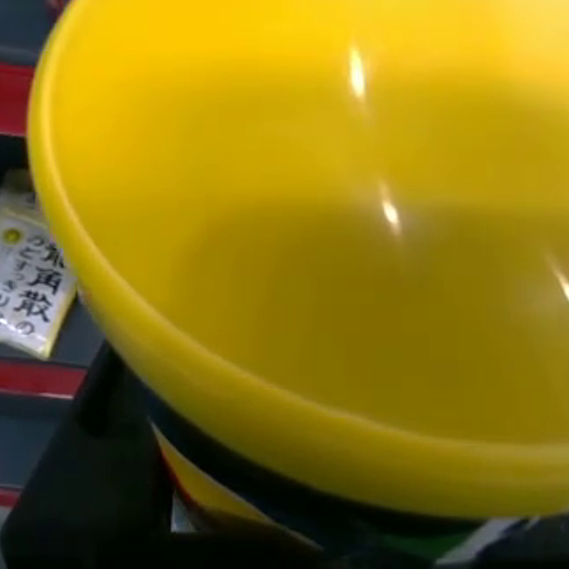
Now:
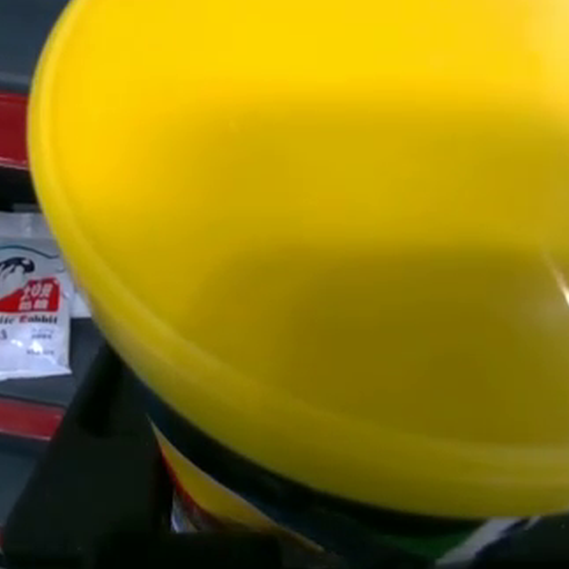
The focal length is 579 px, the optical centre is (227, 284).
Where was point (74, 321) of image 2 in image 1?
out of view
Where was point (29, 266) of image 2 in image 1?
out of view
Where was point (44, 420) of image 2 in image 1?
out of view
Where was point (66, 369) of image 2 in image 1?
out of view
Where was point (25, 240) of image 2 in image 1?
out of view
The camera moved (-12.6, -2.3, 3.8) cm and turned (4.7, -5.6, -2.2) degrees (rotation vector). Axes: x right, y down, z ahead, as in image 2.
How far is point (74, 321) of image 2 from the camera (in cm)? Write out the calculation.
Same point in image 1: out of view, so can't triangulate
Estimated depth ≈ 70.0 cm
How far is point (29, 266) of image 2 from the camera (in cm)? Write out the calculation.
Same point in image 1: out of view, so can't triangulate
Estimated depth ≈ 69.9 cm
